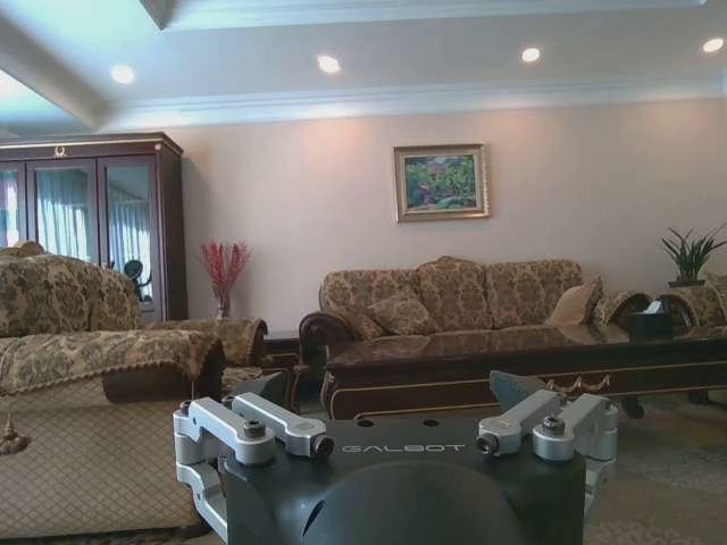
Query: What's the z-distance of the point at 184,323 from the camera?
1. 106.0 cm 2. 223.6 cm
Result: 2
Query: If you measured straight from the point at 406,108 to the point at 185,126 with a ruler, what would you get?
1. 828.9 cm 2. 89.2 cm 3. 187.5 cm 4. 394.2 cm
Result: 3
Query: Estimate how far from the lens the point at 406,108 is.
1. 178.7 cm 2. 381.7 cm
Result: 2
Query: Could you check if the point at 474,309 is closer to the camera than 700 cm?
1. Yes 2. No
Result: 1
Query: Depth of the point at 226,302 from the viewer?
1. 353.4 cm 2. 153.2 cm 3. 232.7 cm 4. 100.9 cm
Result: 1
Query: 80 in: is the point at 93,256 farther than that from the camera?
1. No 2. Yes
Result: 2
